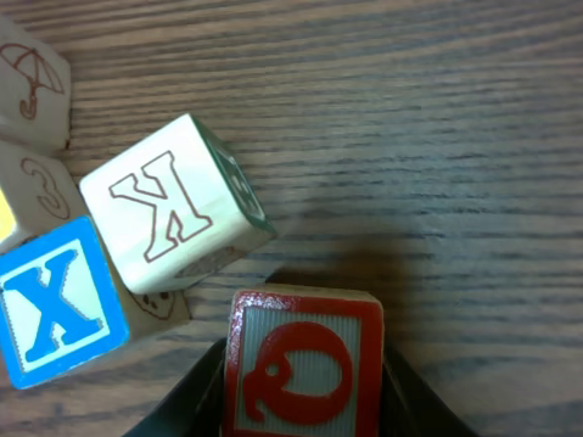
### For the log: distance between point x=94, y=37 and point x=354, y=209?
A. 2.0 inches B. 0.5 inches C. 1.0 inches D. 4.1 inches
D

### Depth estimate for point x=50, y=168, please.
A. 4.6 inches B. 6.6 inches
A

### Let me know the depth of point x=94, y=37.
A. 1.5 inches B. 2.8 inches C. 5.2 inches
C

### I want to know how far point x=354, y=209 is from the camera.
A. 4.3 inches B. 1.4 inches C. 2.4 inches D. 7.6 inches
A

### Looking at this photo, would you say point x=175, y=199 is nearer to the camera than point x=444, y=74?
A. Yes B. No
A

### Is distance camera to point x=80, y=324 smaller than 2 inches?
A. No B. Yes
A

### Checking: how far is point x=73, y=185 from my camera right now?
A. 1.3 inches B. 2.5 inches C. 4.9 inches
C

